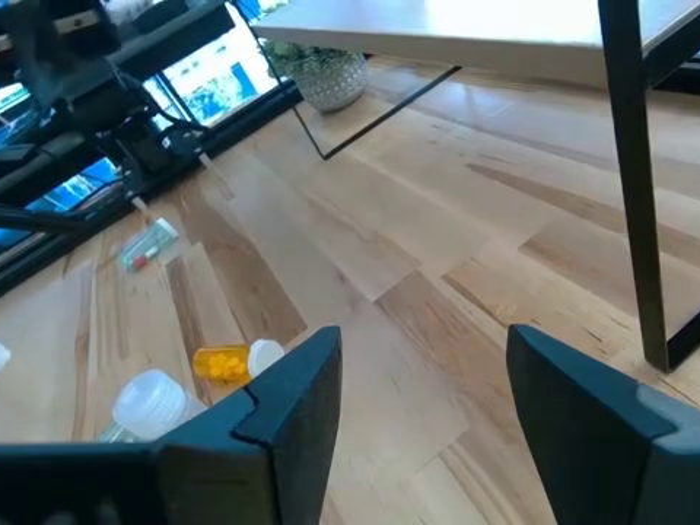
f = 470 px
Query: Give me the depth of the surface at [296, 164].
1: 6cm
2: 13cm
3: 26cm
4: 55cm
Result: 4
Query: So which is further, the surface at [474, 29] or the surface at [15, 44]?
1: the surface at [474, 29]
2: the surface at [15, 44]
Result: 2
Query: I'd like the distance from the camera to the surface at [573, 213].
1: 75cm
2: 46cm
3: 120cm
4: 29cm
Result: 4
